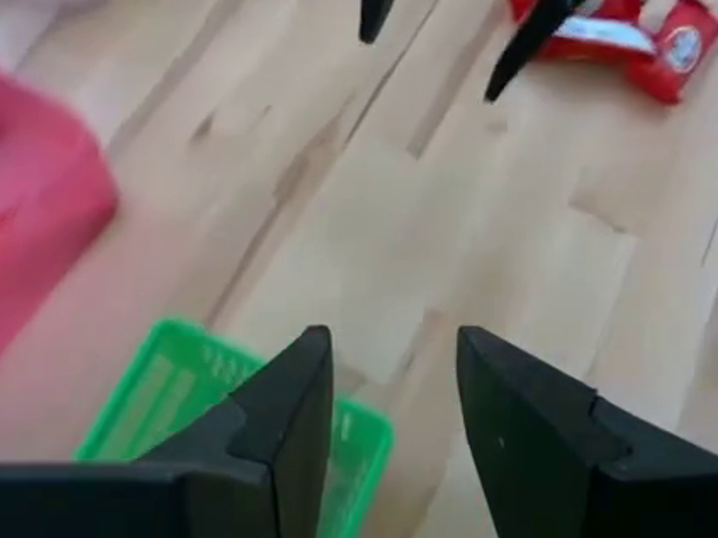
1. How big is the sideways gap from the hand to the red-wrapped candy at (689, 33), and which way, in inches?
Looks like 8 in right.
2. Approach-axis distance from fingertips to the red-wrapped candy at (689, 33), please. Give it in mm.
271 mm.
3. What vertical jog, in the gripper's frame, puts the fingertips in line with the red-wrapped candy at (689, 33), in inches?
The gripper should go 3 in up.
